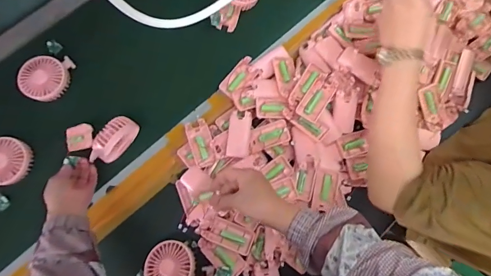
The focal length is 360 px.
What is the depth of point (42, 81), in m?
0.700
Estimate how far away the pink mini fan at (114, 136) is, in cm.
67.3
